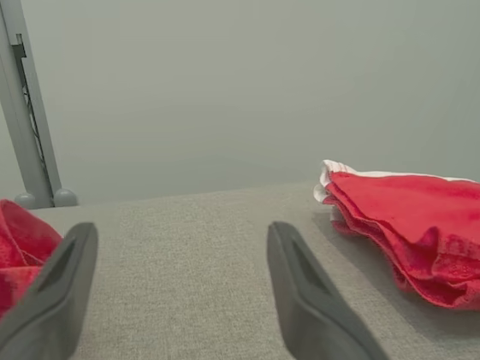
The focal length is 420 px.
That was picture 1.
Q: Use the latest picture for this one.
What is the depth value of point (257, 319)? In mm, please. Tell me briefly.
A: Roughly 248 mm from the viewpoint.
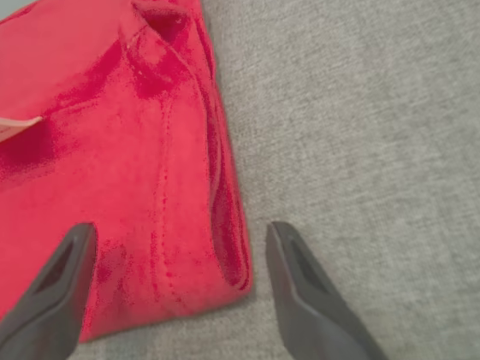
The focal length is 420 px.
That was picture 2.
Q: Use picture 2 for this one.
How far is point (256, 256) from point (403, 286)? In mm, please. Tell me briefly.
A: Best guess: 31 mm.
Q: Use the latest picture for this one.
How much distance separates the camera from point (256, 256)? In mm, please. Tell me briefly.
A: Estimated at 100 mm.
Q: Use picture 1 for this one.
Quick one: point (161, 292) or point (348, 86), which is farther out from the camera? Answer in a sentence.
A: My answer is point (348, 86).
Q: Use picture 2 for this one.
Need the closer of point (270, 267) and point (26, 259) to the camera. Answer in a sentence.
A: The nearer one is point (270, 267).
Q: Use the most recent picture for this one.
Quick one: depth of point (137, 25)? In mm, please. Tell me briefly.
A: Roughly 134 mm.
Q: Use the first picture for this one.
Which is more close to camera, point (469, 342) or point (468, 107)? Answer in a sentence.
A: I'd say point (469, 342).
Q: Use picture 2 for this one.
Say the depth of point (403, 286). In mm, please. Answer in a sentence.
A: It's roughly 86 mm from the lens.
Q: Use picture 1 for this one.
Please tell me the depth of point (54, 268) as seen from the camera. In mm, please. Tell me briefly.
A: About 84 mm.
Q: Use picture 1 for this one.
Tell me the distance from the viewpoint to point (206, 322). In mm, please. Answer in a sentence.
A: The camera is 244 mm from point (206, 322).
